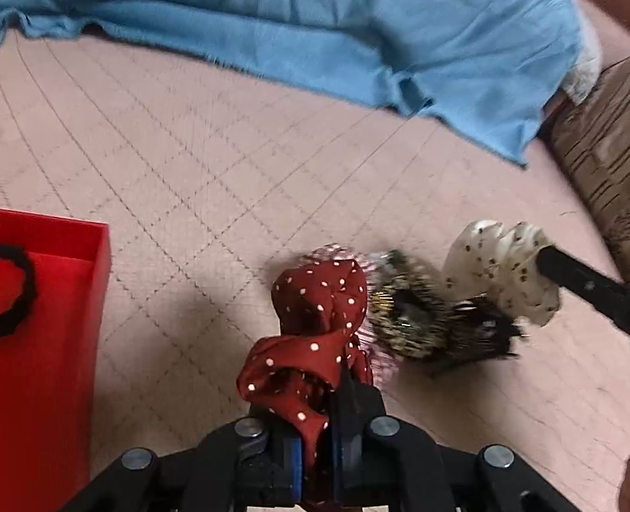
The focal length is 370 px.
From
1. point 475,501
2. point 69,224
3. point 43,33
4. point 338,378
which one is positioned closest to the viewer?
point 475,501

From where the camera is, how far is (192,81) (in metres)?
0.306

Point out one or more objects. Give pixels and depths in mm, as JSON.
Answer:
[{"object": "red polka-dot scrunchie", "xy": [315, 314], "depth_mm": 109}, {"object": "leopard-print scrunchie", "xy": [405, 314], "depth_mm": 217}, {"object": "black clip", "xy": [476, 344], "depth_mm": 217}]

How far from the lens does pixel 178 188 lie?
236 millimetres

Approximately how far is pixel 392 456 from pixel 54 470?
0.159 m

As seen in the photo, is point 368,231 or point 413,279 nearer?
point 413,279

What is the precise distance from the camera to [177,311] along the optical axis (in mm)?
193

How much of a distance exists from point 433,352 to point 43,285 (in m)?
0.234

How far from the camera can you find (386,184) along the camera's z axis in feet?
1.067

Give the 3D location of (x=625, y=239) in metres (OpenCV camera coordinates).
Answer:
(0.545, -0.031, 0.470)

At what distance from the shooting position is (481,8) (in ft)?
1.189

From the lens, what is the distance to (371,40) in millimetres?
399

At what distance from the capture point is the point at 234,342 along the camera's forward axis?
198 millimetres

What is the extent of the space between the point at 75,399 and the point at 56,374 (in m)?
0.041

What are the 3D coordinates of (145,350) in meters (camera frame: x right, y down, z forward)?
(-0.090, 0.050, 0.174)

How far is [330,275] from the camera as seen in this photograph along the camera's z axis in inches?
4.95

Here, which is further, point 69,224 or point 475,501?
point 69,224

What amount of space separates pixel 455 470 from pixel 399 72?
0.489 metres
